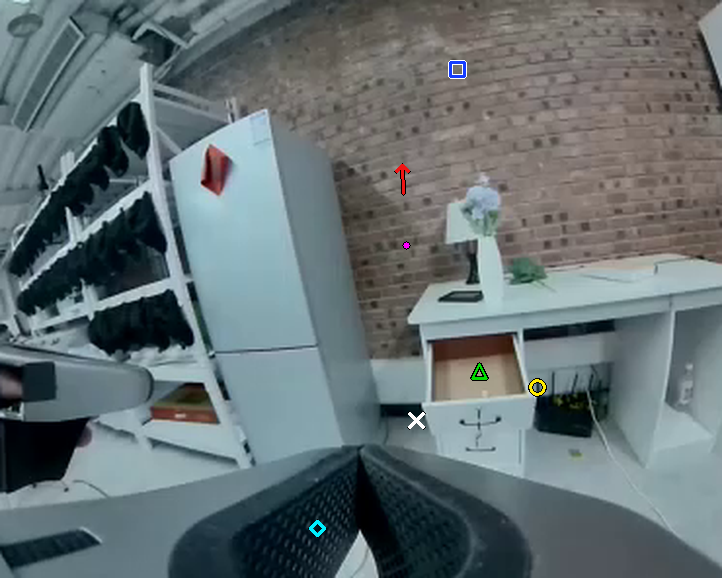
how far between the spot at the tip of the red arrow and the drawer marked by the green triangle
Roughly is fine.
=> 3 feet
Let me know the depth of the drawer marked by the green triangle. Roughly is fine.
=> 3 feet
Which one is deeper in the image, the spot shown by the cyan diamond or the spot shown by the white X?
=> the spot shown by the white X
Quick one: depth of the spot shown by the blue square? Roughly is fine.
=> 4 feet
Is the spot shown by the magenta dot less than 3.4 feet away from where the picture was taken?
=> no
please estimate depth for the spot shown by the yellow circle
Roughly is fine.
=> 4 feet
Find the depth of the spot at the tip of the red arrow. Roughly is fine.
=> 5 feet
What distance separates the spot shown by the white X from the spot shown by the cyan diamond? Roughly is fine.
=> 5 feet
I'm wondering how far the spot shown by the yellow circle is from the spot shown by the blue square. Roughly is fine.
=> 5 feet
